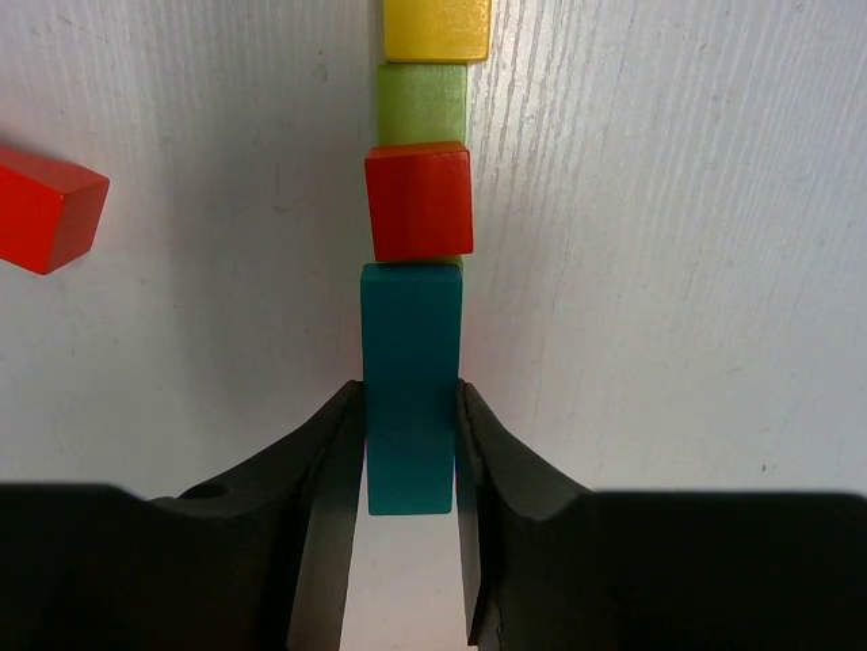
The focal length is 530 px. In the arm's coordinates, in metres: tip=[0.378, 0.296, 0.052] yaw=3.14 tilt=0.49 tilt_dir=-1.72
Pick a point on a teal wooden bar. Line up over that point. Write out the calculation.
Teal wooden bar: at (409, 326)
Where the gripper would land: (411, 392)
Gap right in the image ~ -0.001 m
Gap up in the image ~ 0.022 m
Image right, in the arm's axes = (cos(yaw), sin(yaw)) = (cos(3.14), sin(3.14)) = (-1.000, 0.002)
Image up, in the arm's axes = (-sin(yaw), cos(yaw)) = (-0.002, -1.000)
Move = gap right * image right + gap up * image up = -0.001 * (-1.000, 0.002) + 0.022 * (-0.002, -1.000) = (0.001, -0.022) m
Goal = tip + move = (0.378, 0.296) + (0.001, -0.022) = (0.379, 0.274) m
Length of the move = sqrt(0.001**2 + (-0.022)**2) = 0.022 m
Lined up before moving (within 0.02 m)? 0.022 >= 0.02, so no
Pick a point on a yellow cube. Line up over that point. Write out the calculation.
Yellow cube: at (436, 27)
Where the gripper would land: (411, 392)
Gap right in the image ~ 0.007 m
Gap up in the image ~ 0.091 m
Image right, in the arm's axes = (cos(yaw), sin(yaw)) = (cos(3.14), sin(3.14)) = (-1.000, 0.002)
Image up, in the arm's axes = (-sin(yaw), cos(yaw)) = (-0.002, -1.000)
Move = gap right * image right + gap up * image up = 0.007 * (-1.000, 0.002) + 0.091 * (-0.002, -1.000) = (-0.007, -0.091) m
Goal = tip + move = (0.378, 0.296) + (-0.007, -0.091) = (0.371, 0.205) m
Length of the move = sqrt((-0.007)**2 + (-0.091)**2) = 0.091 m
Lined up before moving (within 0.02 m)? 0.091 >= 0.02, so no
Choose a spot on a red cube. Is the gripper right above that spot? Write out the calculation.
Red cube: at (419, 201)
Where the gripper would land: (411, 392)
Gap right in the image ~ 0.002 m
Gap up in the image ~ 0.053 m
Image right, in the arm's axes = (cos(yaw), sin(yaw)) = (cos(3.14), sin(3.14)) = (-1.000, 0.002)
Image up, in the arm's axes = (-sin(yaw), cos(yaw)) = (-0.002, -1.000)
Move = gap right * image right + gap up * image up = 0.002 * (-1.000, 0.002) + 0.053 * (-0.002, -1.000) = (-0.002, -0.053) m
Goal = tip + move = (0.378, 0.296) + (-0.002, -0.053) = (0.376, 0.243) m
Length of the move = sqrt((-0.002)**2 + (-0.053)**2) = 0.053 m
Lined up (within 0.02 m)? 0.053 >= 0.02, so no
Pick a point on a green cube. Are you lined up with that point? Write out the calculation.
Green cube: at (421, 103)
Where the gripper would land: (411, 392)
Gap right in the image ~ 0.004 m
Gap up in the image ~ 0.075 m
Image right, in the arm's axes = (cos(yaw), sin(yaw)) = (cos(3.14), sin(3.14)) = (-1.000, 0.002)
Image up, in the arm's axes = (-sin(yaw), cos(yaw)) = (-0.002, -1.000)
Move = gap right * image right + gap up * image up = 0.004 * (-1.000, 0.002) + 0.075 * (-0.002, -1.000) = (-0.004, -0.075) m
Goal = tip + move = (0.378, 0.296) + (-0.004, -0.075) = (0.374, 0.221) m
Length of the move = sqrt((-0.004)**2 + (-0.075)**2) = 0.075 m
Lined up (within 0.02 m)? 0.075 >= 0.02, so no
